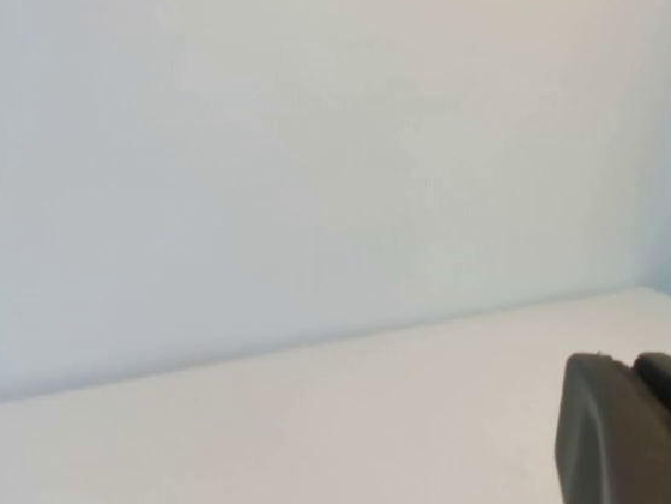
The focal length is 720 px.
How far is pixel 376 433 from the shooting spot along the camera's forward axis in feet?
1.995

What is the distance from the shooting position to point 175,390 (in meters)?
0.694

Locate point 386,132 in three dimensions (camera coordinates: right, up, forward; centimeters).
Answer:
(5.1, 11.9, 72.0)

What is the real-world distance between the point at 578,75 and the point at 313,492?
530 millimetres

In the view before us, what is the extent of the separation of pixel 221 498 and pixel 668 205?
26.28 inches

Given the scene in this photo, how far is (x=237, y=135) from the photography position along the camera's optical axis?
0.666 meters

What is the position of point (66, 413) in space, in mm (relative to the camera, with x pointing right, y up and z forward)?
(-243, -146, 662)

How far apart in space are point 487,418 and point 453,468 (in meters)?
0.080

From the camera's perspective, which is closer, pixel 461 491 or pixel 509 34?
pixel 461 491

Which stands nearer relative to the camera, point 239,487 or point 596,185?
point 239,487

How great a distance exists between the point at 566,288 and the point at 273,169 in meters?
0.411

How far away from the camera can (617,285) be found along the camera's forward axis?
36.11 inches

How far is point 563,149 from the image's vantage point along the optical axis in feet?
2.676

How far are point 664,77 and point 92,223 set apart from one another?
651 millimetres

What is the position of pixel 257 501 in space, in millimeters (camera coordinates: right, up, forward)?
(-57, -182, 532)

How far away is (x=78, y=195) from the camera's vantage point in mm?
634

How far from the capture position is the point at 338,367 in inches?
28.55

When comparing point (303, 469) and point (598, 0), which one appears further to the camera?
point (598, 0)

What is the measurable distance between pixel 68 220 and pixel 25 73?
0.127 m

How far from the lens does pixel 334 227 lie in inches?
28.87

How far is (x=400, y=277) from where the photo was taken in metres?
0.784
